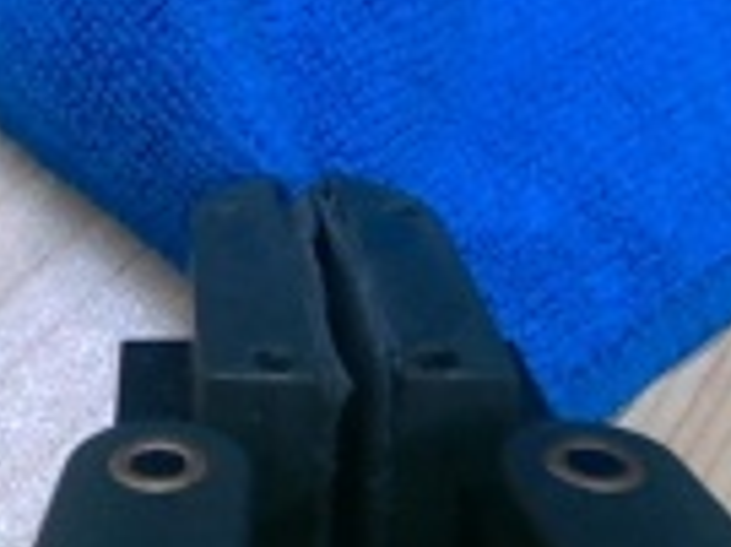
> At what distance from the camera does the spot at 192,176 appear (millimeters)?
About 110 mm from the camera.
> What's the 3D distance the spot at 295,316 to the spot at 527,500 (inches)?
About 0.9 in.
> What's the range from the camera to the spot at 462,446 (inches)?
Its depth is about 3.1 in.
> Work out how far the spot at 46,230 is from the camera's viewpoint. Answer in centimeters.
Approximately 12.4 cm.
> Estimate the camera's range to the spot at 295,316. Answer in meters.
Approximately 0.085 m.
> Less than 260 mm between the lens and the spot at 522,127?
Yes
